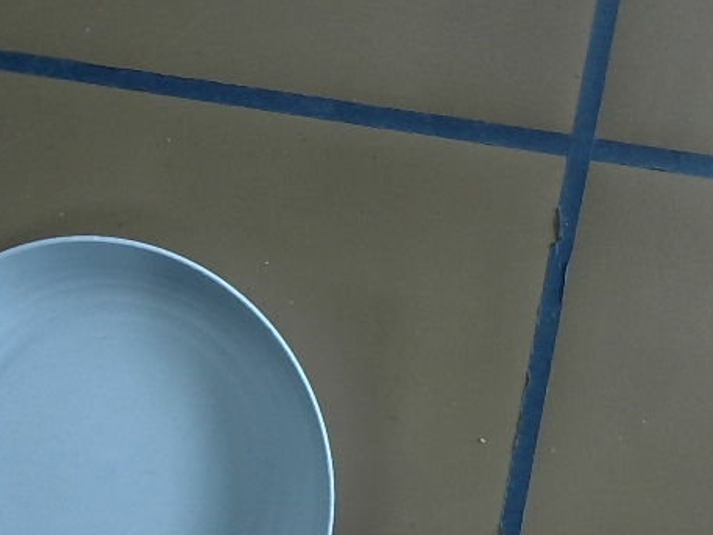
Question: distance camera the spot at pixel 92,350
Round it.
Answer: 36 cm

Question: distance camera the spot at pixel 567,21
Round it.
Answer: 34 cm

Question: distance camera the spot at pixel 186,328
Round it.
Answer: 35 cm

